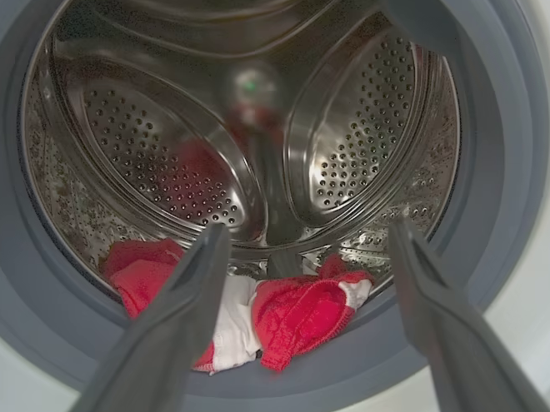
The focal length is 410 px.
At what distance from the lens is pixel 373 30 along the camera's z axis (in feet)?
1.591

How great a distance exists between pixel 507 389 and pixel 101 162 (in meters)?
0.615

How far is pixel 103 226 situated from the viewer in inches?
21.58

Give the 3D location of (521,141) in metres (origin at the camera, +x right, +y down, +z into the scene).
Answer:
(0.133, -0.035, 0.206)

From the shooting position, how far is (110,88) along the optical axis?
0.551 m

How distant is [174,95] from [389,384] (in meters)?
0.441

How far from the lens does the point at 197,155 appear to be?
1.957 feet

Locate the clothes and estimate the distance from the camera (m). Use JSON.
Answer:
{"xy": [292, 310], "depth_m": 0.331}

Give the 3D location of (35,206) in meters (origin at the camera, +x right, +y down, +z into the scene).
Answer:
(-0.166, 0.000, 0.295)

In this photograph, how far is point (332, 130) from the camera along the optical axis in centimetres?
55.9

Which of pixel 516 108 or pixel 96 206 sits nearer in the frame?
pixel 516 108

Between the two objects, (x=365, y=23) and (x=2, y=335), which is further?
(x=365, y=23)

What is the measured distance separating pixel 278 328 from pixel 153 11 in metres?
0.404

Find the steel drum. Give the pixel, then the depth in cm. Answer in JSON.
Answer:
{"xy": [175, 126], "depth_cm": 57.7}

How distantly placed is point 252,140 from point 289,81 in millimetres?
99

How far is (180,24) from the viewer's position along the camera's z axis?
0.504 meters

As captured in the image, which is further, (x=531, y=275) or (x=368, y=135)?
(x=368, y=135)

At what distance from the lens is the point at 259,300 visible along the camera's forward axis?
0.348 metres

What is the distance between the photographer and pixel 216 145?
58.5 centimetres
